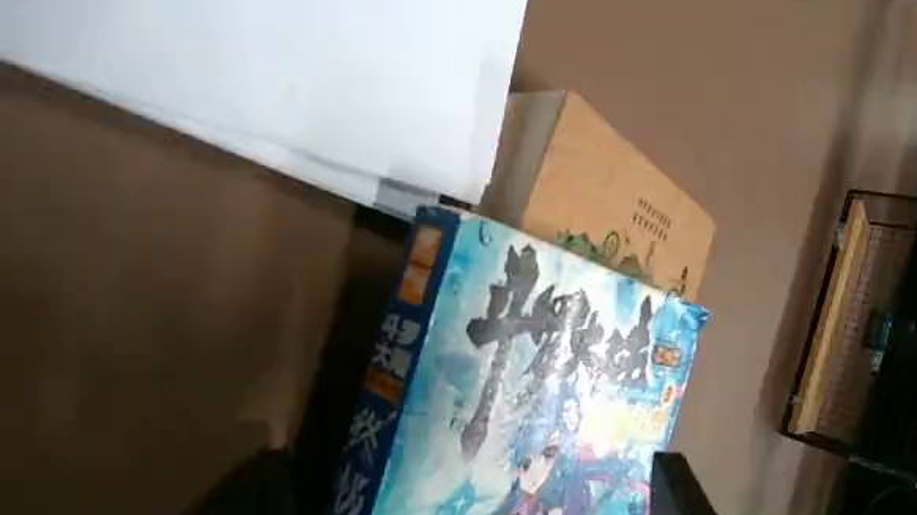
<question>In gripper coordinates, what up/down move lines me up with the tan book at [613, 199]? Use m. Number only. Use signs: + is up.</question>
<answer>0.065</answer>
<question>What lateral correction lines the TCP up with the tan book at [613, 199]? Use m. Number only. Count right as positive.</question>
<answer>0.045</answer>
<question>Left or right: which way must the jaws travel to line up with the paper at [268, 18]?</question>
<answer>left</answer>
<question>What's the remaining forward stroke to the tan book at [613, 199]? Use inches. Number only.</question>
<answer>2.8</answer>
